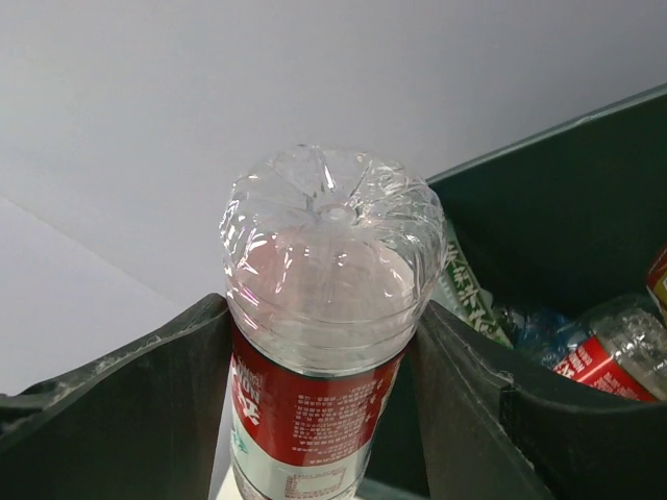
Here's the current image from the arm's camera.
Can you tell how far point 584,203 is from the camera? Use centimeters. 35.4 cm
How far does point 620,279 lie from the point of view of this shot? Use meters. 0.396 m
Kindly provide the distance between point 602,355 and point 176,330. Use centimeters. 31.8 cm
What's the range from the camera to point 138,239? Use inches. 34.5 in
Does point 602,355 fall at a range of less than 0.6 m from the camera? yes
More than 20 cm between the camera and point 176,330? no
